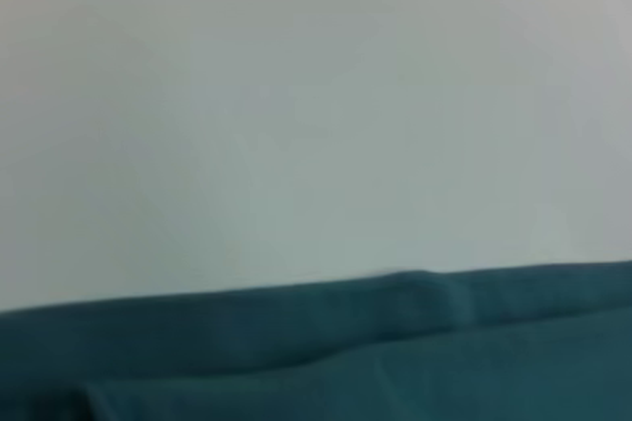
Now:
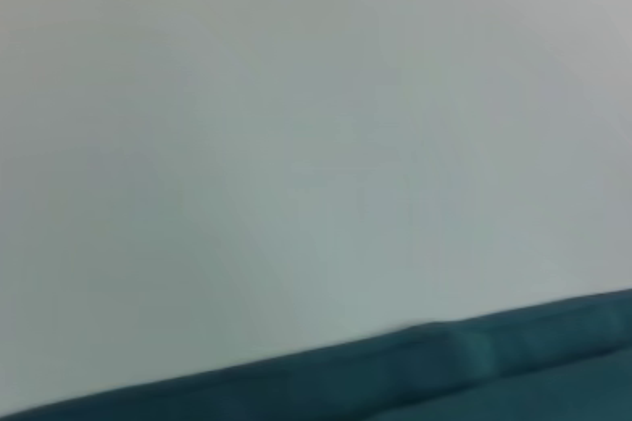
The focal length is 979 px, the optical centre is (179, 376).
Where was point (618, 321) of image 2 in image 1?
[590, 289]
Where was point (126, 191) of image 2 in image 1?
[137, 114]
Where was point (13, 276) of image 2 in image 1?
[26, 180]
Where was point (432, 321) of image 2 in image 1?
[418, 270]
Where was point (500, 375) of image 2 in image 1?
[478, 325]
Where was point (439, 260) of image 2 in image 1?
[427, 215]
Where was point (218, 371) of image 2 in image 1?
[216, 291]
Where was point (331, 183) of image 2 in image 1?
[331, 131]
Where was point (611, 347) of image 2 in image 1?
[583, 312]
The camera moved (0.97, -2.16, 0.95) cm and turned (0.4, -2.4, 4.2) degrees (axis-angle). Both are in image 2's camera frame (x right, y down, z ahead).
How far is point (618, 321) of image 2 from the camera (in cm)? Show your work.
Match in image 1: (590, 289)
Lens distortion: small
With the camera's turn undone = (590, 289) rotated by (-0.4, 2.4, -4.2) degrees = (631, 262)
Shift in y = 262 − 321 = -59 px
Pixels from centre = 262 − 376 = -114 px
Depth = (focal length × move down − pixels from centre × move ahead) ÷ shift = (979 × (-2.16) − (-114) × 0.95) ÷ (-59) = (-2114.64 − (-108.3)) ÷ (-59) = -2006.34 ÷ (-59) = 34.0 cm
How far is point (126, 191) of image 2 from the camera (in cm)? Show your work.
Match in image 1: (137, 114)
Lens distortion: small
With the camera's turn undone = (137, 114) rotated by (-0.4, 2.4, -4.2) degrees = (159, 124)
Shift in y = 124 − 191 = -67 px
Pixels from centre = 124 − 376 = -252 px
Depth = (focal length × move down − pixels from centre × move ahead) ÷ shift = (979 × (-2.16) − (-252) × 0.95) ÷ (-67) = (-2114.64 − (-239.4)) ÷ (-67) = -1875.24 ÷ (-67) = 28.0 cm
